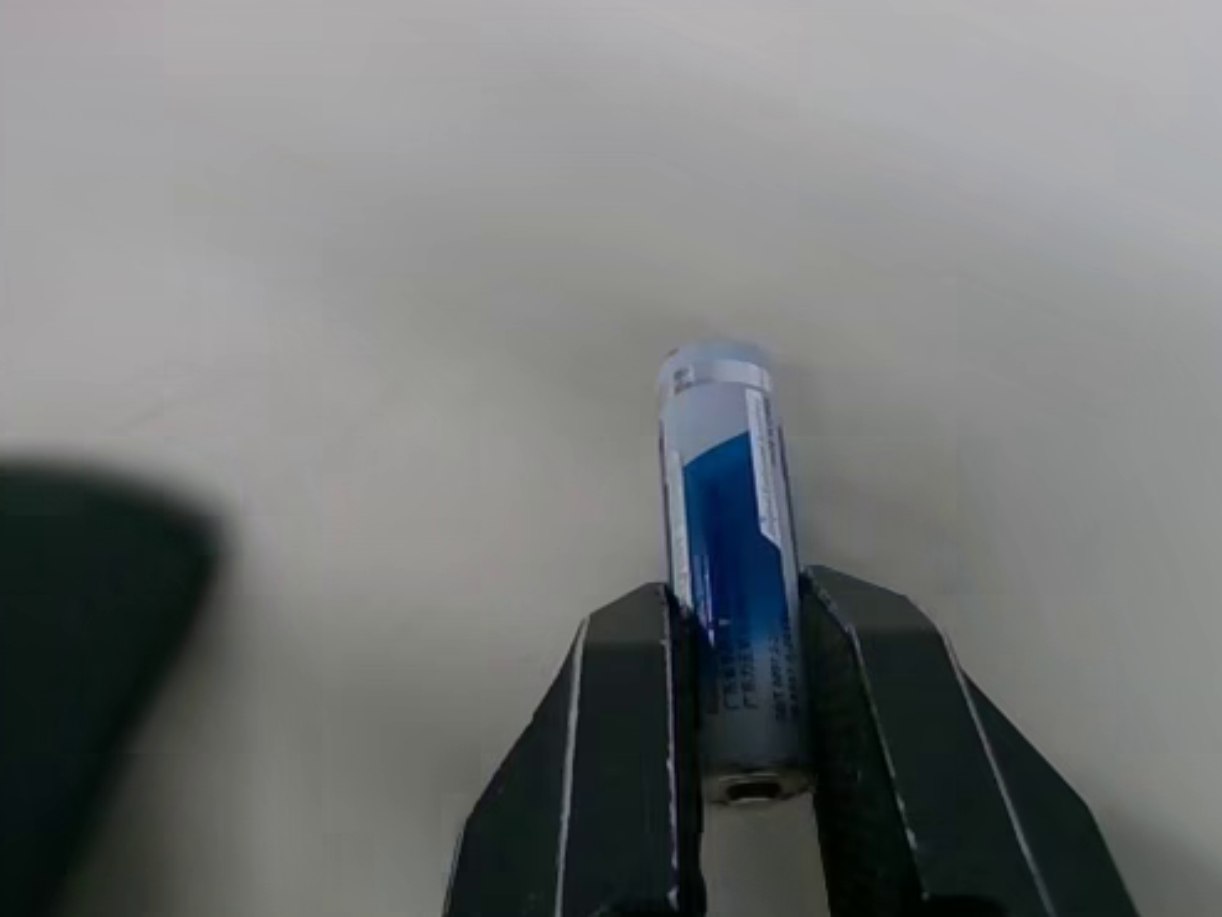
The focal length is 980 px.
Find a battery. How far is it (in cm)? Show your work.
Location: (729, 541)
Opposite edges: (670, 579), (797, 564)
Span in the image = sqrt((797 - 670)^2 + (579 - 564)^2) = 128 px
Physical span ≈ 1.2 cm
Depth = focal length * physical span / span in the image = 980 * 1.2 / 128 = 9.2 cm
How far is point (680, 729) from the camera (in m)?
0.07
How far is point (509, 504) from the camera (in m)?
0.12
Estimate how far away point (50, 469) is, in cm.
11.8
